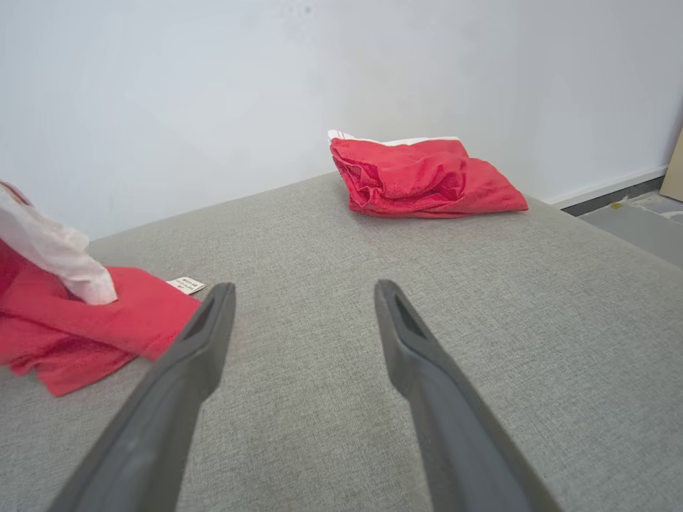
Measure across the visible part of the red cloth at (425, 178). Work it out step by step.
Actual size ≈ 15.5 cm
Edge pixels: (342, 177), (507, 179)
Size in pixels = √((507 − 342)² + (179 − 177)²) = 165 px
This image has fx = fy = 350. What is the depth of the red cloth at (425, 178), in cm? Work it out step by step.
Distance from the camera = focal length × actual size ÷ size in pixels = 350 × 15.5 ÷ 165 = 32.9 cm
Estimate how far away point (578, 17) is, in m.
0.65
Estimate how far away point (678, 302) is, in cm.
20.9
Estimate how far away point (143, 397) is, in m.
0.07
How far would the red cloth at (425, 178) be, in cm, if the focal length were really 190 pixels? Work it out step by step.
Distance from the camera = focal length × actual size ÷ size in pixels = 190 × 15.5 ÷ 165 = 17.8 cm
